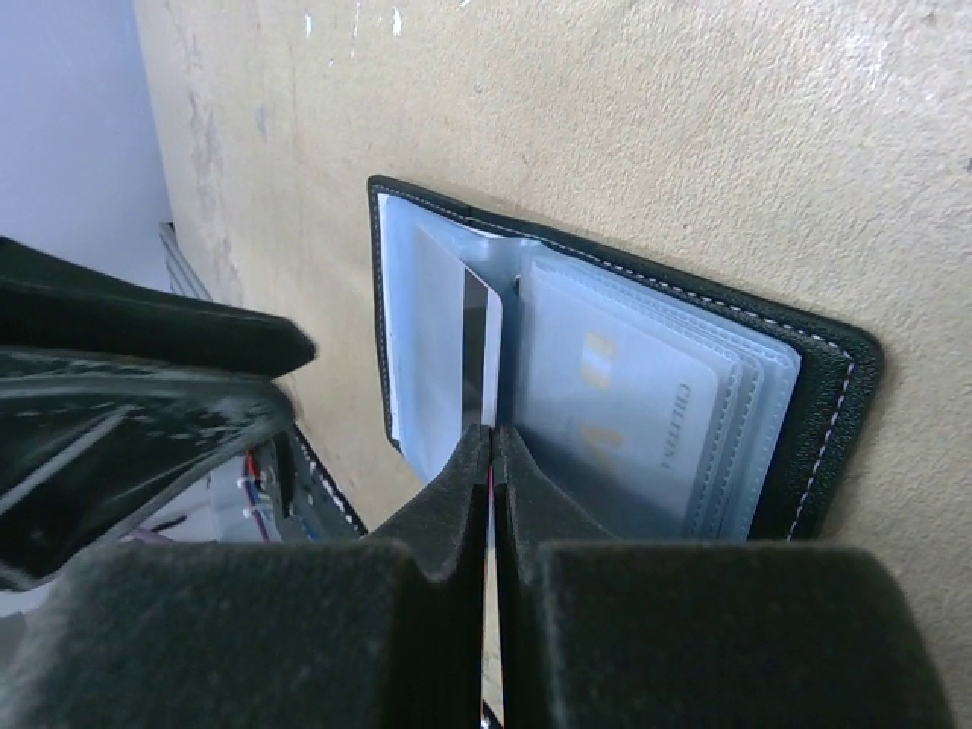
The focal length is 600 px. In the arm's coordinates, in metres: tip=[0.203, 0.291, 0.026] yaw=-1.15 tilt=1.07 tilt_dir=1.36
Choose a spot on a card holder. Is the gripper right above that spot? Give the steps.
Card holder: pixel (602, 334)
Where the gripper would land: (543, 420)
Offset right in the picture ~ 0.030 m
Offset up in the picture ~ 0.032 m
Picture right, in the arm's axes = (cos(yaw), sin(yaw)) = (cos(-1.15), sin(-1.15)) = (0.408, -0.913)
Picture up, in the arm's axes = (-sin(yaw), cos(yaw)) = (0.913, 0.408)
Move = offset right * picture right + offset up * picture up = 0.030 * (0.408, -0.913) + 0.032 * (0.913, 0.408) = (0.041, -0.014) m
Goal = tip + move = (0.203, 0.291) + (0.041, -0.014) = (0.244, 0.277) m
Distance to move = sqrt(0.041**2 + (-0.014)**2) = 0.043 m
Lined up (within 0.02 m)? 0.043 >= 0.02, so no
